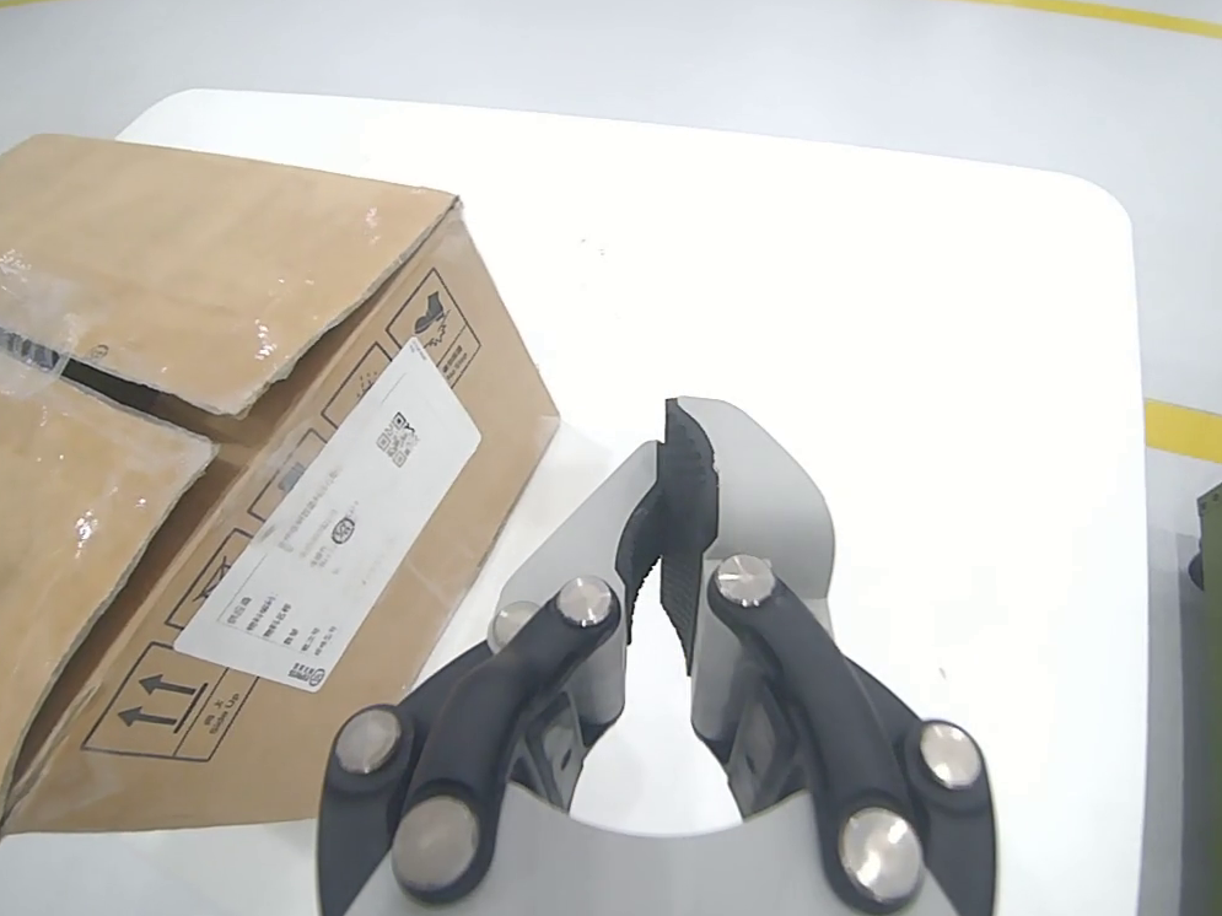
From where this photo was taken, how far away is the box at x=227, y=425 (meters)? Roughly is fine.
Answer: 0.19 meters.
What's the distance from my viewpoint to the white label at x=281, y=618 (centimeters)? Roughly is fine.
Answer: 20 centimeters.
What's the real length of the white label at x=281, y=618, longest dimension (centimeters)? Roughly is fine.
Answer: 12 centimeters.
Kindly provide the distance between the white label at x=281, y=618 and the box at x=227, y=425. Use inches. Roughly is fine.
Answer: 3 inches.
